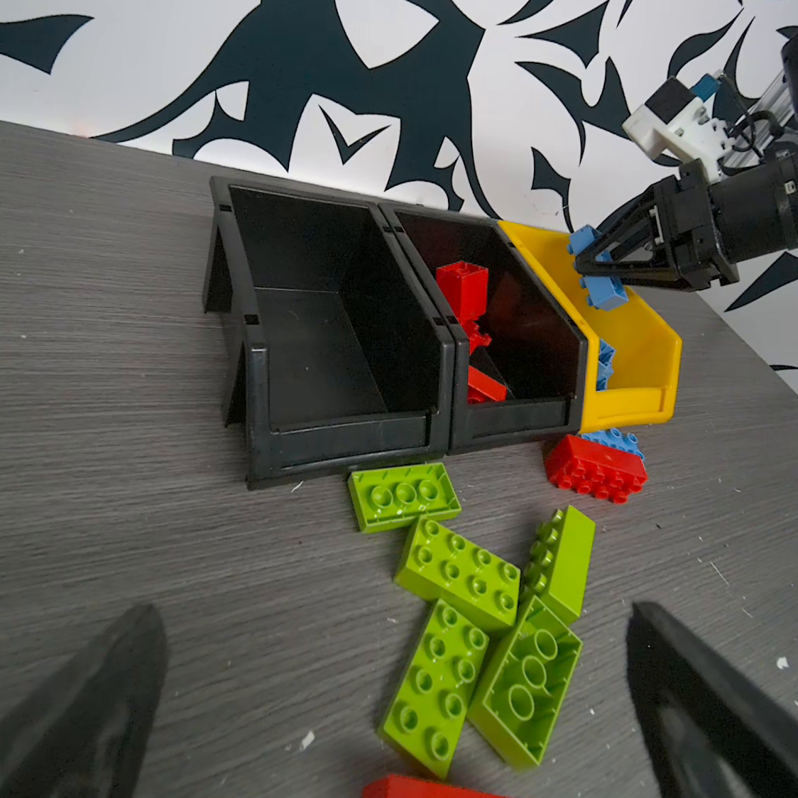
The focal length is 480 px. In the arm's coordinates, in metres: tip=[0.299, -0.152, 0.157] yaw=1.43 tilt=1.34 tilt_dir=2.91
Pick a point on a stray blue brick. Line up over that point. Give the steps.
Stray blue brick: pixel (611, 438)
Going straight down, the gripper lands at: (250, 792)
Offset right in the picture ≈ 0.235 m
Offset up in the picture ≈ 0.209 m
Picture right, in the arm's axes = (cos(yaw), sin(yaw)) = (cos(1.43), sin(1.43)) = (0.140, 0.990)
Picture up, in the arm's axes = (-sin(yaw), cos(yaw)) = (-0.990, 0.140)
Move = offset right × picture right + offset up × picture up = 0.235 × (0.140, 0.990) + 0.209 × (-0.990, 0.140) = (-0.174, 0.262) m
New position = tip + move = (0.299, -0.152) + (-0.174, 0.262) = (0.125, 0.110) m
Distance to move = √((-0.174)² + 0.262²) = 0.315 m
Lined up before moving (within 0.02 m)? 0.315 ≥ 0.02, so no
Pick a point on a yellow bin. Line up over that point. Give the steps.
Yellow bin: pixel (640, 396)
Going straight down, the gripper lands at: (250, 792)
Offset right in the picture ≈ 0.261 m
Offset up in the picture ≈ 0.241 m
Picture right, in the arm's axes = (cos(yaw), sin(yaw)) = (cos(1.43), sin(1.43)) = (0.140, 0.990)
Picture up, in the arm's axes = (-sin(yaw), cos(yaw)) = (-0.990, 0.140)
Move = offset right × picture right + offset up × picture up = 0.261 × (0.140, 0.990) + 0.241 × (-0.990, 0.140) = (-0.202, 0.292) m
New position = tip + move = (0.299, -0.152) + (-0.202, 0.292) = (0.097, 0.140) m
Distance to move = √((-0.202)² + 0.292²) = 0.355 m
Lined up before moving (within 0.02 m)? 0.355 ≥ 0.02, so no
